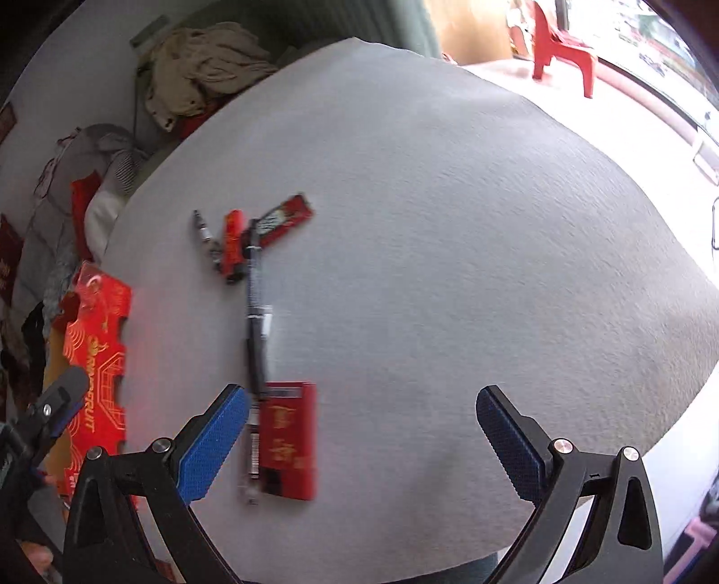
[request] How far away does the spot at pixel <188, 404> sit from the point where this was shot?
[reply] Close to 0.178 meters.
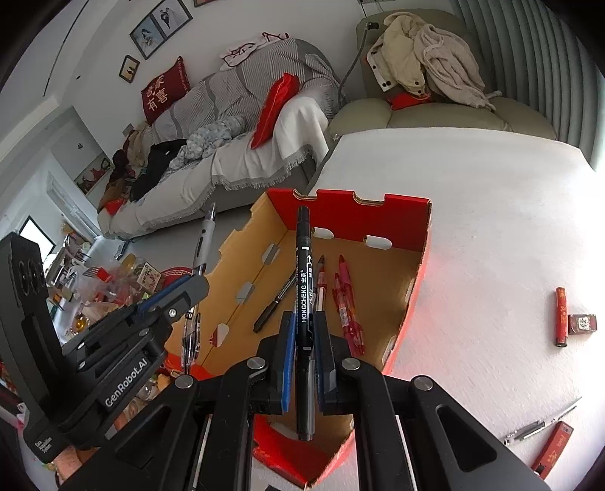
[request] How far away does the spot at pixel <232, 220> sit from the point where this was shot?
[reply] Close to 1.392 meters.
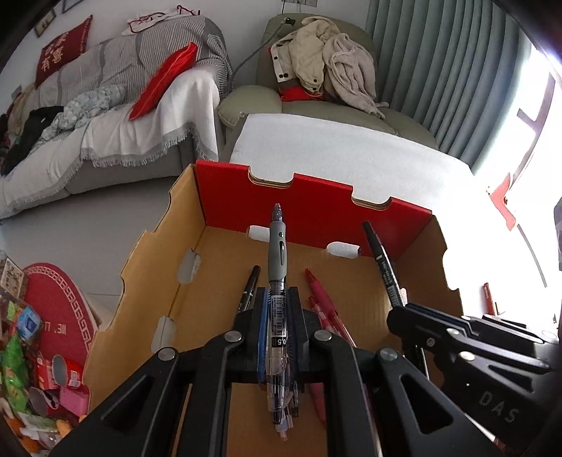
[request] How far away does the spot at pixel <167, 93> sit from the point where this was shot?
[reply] Close to 0.560 meters.
